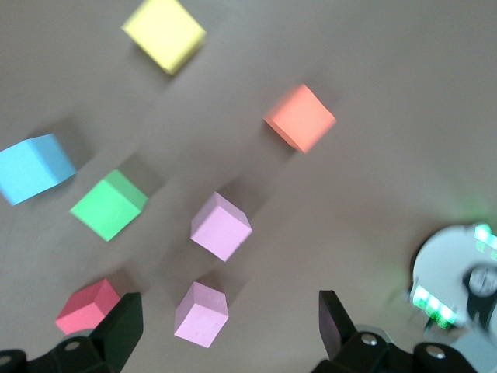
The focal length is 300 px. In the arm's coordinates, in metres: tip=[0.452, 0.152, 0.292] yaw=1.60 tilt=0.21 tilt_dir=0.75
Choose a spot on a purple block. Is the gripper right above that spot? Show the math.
Purple block: at (220, 225)
Where the gripper would land: (212, 173)
Error right in the image ≈ 0.006 m
Error up in the image ≈ -0.057 m
Image right, in the arm's axes = (cos(yaw), sin(yaw)) = (cos(1.60), sin(1.60)) = (-0.029, 1.000)
Image up, in the arm's axes = (-sin(yaw), cos(yaw)) = (-1.000, -0.029)
Move = error right × image right + error up × image up = 0.006 × (-0.029, 1.000) + (-0.057) × (-1.000, -0.029) = (0.057, 0.008) m
New position = tip + move = (0.452, 0.152) + (0.057, 0.008) = (0.509, 0.160) m
Length of the move = √(0.057² + 0.008²) = 0.058 m
Lined up (within 0.02 m)? 0.058 ≥ 0.02, so no
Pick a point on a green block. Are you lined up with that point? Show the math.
Green block: at (114, 201)
Where the gripper would land: (212, 173)
Error right in the image ≈ -0.126 m
Error up in the image ≈ -0.016 m
Image right, in the arm's axes = (cos(yaw), sin(yaw)) = (cos(1.60), sin(1.60)) = (-0.029, 1.000)
Image up, in the arm's axes = (-sin(yaw), cos(yaw)) = (-1.000, -0.029)
Move = error right × image right + error up × image up = -0.126 × (-0.029, 1.000) + (-0.016) × (-1.000, -0.029) = (0.020, -0.126) m
New position = tip + move = (0.452, 0.152) + (0.020, -0.126) = (0.472, 0.026) m
Length of the move = √(0.020² + (-0.126)²) = 0.128 m
Lined up (within 0.02 m)? 0.128 ≥ 0.02, so no
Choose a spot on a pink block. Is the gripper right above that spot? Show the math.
Pink block: at (203, 310)
Where the gripper would land: (212, 173)
Error right in the image ≈ -0.024 m
Error up in the image ≈ -0.188 m
Image right, in the arm's axes = (cos(yaw), sin(yaw)) = (cos(1.60), sin(1.60)) = (-0.029, 1.000)
Image up, in the arm's axes = (-sin(yaw), cos(yaw)) = (-1.000, -0.029)
Move = error right × image right + error up × image up = -0.024 × (-0.029, 1.000) + (-0.188) × (-1.000, -0.029) = (0.189, -0.019) m
New position = tip + move = (0.452, 0.152) + (0.189, -0.019) = (0.641, 0.133) m
Length of the move = √(0.189² + (-0.019)²) = 0.190 m
Lined up (within 0.02 m)? 0.190 ≥ 0.02, so no
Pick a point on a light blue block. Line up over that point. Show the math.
Light blue block: at (35, 165)
Where the gripper would land: (212, 173)
Error right in the image ≈ -0.208 m
Error up in the image ≈ 0.034 m
Image right, in the arm's axes = (cos(yaw), sin(yaw)) = (cos(1.60), sin(1.60)) = (-0.029, 1.000)
Image up, in the arm's axes = (-sin(yaw), cos(yaw)) = (-1.000, -0.029)
Move = error right × image right + error up × image up = -0.208 × (-0.029, 1.000) + 0.034 × (-1.000, -0.029) = (-0.028, -0.209) m
New position = tip + move = (0.452, 0.152) + (-0.028, -0.209) = (0.424, -0.057) m
Length of the move = √((-0.028)² + (-0.209)²) = 0.211 m
Lined up before moving (within 0.02 m)? 0.211 ≥ 0.02, so no
